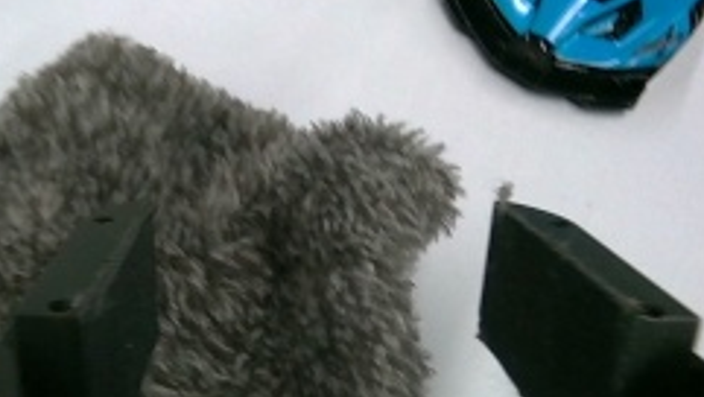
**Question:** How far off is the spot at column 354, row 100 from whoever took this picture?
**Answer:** 18.2 centimeters

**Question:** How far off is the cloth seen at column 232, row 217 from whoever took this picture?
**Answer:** 13.2 centimeters

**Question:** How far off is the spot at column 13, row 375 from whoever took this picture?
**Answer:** 5.9 centimeters

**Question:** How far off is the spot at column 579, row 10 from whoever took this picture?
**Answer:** 19.0 centimeters

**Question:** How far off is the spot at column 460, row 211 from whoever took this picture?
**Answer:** 17.4 centimeters

